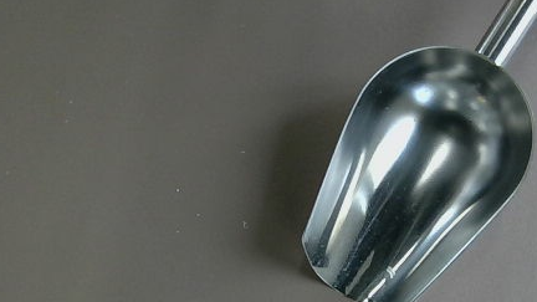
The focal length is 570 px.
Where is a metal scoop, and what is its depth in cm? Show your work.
Position in the image: (431, 157)
Opposite edges: (387, 65), (531, 137)
Size in the image = sqrt((531 - 387)^2 + (137 - 65)^2) = 161 px
Actual size ≈ 8.6 cm
Depth = focal length * actual size / size in the image = 570 * 8.6 / 161 = 30.4 cm
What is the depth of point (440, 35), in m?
0.355
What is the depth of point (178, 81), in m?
0.345
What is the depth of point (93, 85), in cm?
34.2
